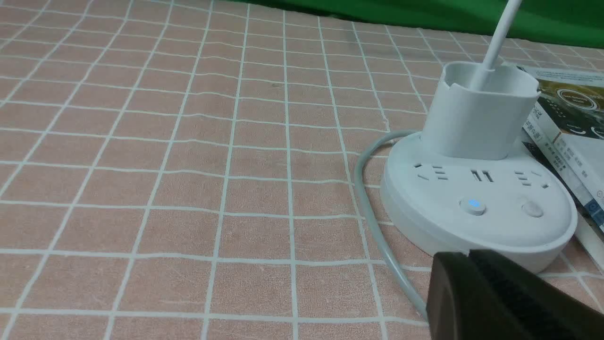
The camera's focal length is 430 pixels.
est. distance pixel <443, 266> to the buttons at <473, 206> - 0.194 m
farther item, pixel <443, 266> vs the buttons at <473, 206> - the buttons at <473, 206>
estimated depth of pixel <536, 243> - 0.272 m
